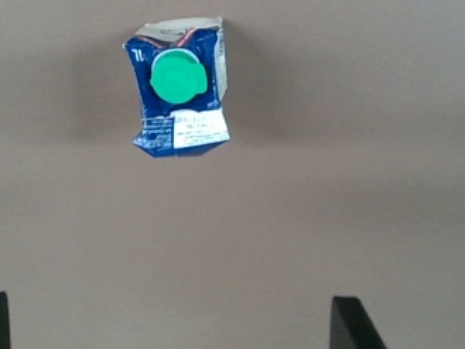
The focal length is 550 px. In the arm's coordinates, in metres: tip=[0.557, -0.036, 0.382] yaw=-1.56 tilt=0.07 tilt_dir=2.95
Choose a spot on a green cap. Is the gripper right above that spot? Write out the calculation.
Green cap: at (177, 72)
Where the gripper would land: (195, 151)
Offset right in the picture ≈ -0.010 m
Offset up in the picture ≈ 0.050 m
Picture right, in the arm's axes = (cos(yaw), sin(yaw)) = (cos(-1.56), sin(-1.56)) = (0.011, -1.000)
Picture up, in the arm's axes = (-sin(yaw), cos(yaw)) = (1.000, 0.011)
Move = offset right × picture right + offset up × picture up = -0.010 × (0.011, -1.000) + 0.050 × (1.000, 0.011) = (0.050, 0.011) m
Goal = tip + move = (0.557, -0.036) + (0.050, 0.011) = (0.607, -0.025) m
Distance to move = √(0.050² + 0.011²) = 0.051 m
Lined up (within 0.02 m)? 0.051 ≥ 0.02, so no
